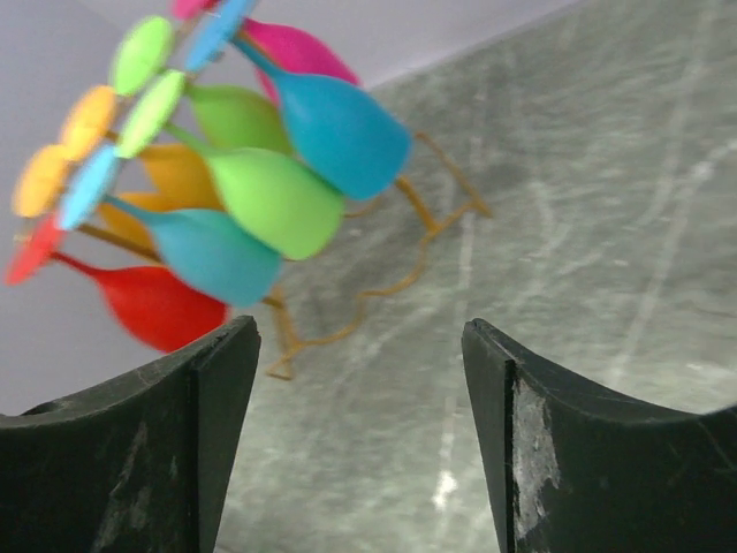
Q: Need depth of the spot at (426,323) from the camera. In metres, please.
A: I'd say 0.521 m.
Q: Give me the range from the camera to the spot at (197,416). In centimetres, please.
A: The depth is 10.1 cm.
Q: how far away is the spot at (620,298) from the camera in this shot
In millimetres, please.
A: Looks like 407 mm.
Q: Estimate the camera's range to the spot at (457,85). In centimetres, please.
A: Close to 64.5 cm.
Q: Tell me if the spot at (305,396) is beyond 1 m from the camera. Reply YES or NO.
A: NO
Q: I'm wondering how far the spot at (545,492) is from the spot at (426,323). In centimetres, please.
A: Straight line: 44.4 cm.
